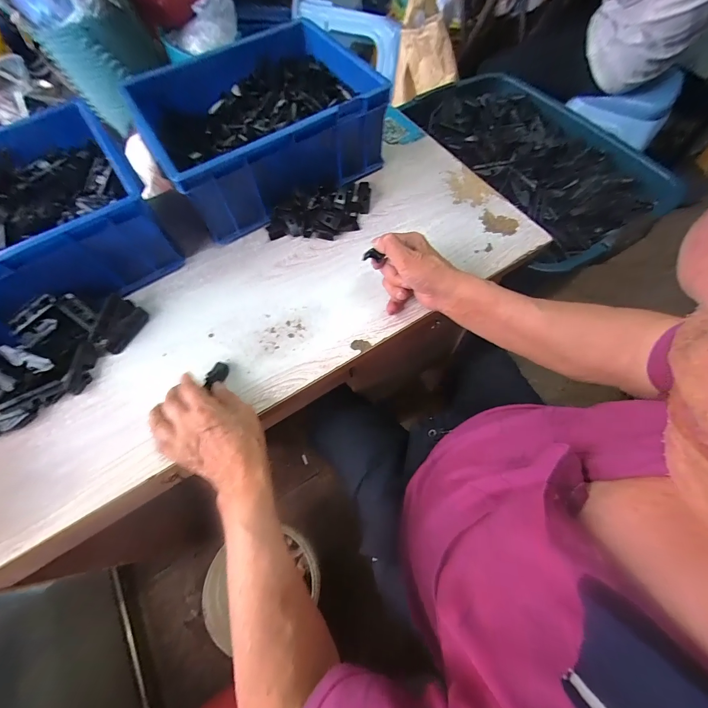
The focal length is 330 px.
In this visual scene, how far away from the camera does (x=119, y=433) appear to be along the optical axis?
0.41 m

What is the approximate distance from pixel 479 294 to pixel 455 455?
195mm

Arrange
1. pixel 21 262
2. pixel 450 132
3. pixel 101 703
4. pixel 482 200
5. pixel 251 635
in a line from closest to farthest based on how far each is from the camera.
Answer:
pixel 251 635 → pixel 21 262 → pixel 482 200 → pixel 450 132 → pixel 101 703

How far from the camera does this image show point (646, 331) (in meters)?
0.33

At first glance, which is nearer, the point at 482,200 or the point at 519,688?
the point at 519,688

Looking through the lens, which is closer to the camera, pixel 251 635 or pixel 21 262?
pixel 251 635

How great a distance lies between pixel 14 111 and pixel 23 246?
166.9 centimetres

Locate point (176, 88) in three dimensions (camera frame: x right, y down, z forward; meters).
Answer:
(-0.297, -0.444, 0.546)

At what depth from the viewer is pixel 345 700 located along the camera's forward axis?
0.23 m

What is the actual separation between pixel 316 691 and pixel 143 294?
509 mm

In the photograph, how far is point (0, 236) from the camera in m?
0.41

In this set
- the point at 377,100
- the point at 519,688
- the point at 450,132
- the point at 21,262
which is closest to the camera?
the point at 519,688

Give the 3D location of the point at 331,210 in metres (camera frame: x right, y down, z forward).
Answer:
(-0.036, -0.231, 0.524)

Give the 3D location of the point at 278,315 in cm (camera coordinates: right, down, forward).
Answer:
(-10.7, -5.5, 46.6)

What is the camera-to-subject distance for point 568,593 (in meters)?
0.17

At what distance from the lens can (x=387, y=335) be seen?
44.7cm

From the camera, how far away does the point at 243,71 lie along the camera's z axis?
55.7 cm

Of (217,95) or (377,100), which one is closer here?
(377,100)

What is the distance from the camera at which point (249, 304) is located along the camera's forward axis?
47.8cm

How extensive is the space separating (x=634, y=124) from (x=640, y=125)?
0.02m

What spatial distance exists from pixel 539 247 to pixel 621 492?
40.1 cm

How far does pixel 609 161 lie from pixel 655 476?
0.74 meters

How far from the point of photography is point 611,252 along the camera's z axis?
0.54m
